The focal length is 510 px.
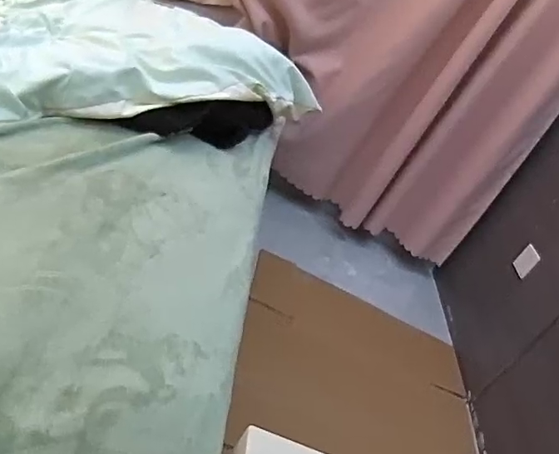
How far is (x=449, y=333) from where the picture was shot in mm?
1571

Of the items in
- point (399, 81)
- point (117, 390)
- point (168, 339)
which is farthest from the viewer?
point (399, 81)

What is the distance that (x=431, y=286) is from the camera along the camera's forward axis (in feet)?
5.872

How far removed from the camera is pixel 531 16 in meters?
1.337

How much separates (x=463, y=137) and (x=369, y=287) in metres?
0.578

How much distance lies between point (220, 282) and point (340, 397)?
71.8 cm

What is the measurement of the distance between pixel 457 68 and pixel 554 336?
32.33 inches

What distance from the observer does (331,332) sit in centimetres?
127.0

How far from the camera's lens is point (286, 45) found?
1.496 meters

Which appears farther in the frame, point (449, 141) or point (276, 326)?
point (449, 141)

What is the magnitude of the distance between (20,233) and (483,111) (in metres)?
1.466

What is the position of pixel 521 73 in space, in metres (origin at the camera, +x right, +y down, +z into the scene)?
(0.736, -0.528, 1.450)

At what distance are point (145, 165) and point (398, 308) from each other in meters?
1.155

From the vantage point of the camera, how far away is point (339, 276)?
1534 mm

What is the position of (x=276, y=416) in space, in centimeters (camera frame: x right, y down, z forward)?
(-0.7, 36.5, 94.6)

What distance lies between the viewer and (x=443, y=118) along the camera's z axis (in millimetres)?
1539

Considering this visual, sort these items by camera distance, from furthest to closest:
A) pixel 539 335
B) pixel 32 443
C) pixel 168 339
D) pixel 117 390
1. pixel 539 335
2. pixel 168 339
3. pixel 117 390
4. pixel 32 443

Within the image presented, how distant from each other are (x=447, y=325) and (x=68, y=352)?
1487 mm

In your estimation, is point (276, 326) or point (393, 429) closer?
point (393, 429)

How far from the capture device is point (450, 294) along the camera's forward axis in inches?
66.20

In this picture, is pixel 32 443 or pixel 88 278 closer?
pixel 32 443

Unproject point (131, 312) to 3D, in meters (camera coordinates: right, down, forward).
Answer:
(-0.111, 0.060, 0.371)

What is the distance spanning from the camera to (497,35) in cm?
140.8
